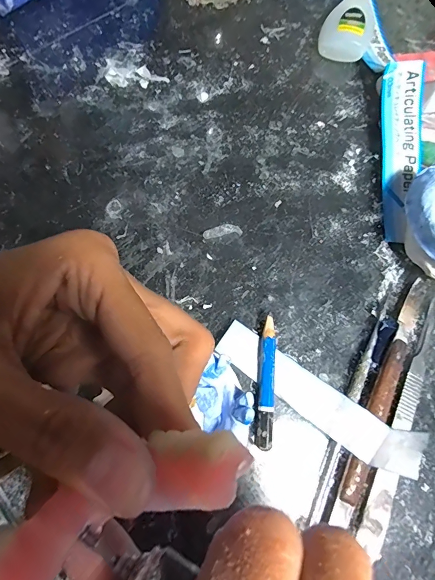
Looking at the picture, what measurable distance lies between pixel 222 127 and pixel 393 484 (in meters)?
0.224

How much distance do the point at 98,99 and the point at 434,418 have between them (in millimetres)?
278

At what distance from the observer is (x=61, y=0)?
258mm

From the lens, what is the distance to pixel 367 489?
186mm

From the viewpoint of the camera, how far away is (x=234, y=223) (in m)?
0.222

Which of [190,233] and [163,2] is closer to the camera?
[190,233]

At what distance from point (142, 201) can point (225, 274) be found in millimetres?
68

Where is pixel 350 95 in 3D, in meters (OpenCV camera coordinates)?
(0.094, -0.138, 0.256)

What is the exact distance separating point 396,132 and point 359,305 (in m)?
0.117

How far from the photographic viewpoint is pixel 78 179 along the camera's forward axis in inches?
8.75

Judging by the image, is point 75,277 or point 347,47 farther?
point 347,47

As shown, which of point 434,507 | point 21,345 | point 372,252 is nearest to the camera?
point 21,345

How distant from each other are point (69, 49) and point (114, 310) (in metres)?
0.234

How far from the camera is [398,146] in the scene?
0.764 ft

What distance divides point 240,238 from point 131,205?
6.9cm

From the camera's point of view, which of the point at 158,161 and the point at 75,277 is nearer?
the point at 75,277

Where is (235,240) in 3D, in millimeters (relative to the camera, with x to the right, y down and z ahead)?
(11, -30, 221)

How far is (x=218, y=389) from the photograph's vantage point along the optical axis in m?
0.176

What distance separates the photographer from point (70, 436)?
3.52 inches

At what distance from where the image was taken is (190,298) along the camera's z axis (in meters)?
0.205

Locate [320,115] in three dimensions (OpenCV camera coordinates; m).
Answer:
(0.070, -0.121, 0.249)

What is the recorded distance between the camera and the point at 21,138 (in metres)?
0.225

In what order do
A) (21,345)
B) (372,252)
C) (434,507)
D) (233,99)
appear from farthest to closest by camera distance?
(233,99) → (372,252) → (434,507) → (21,345)
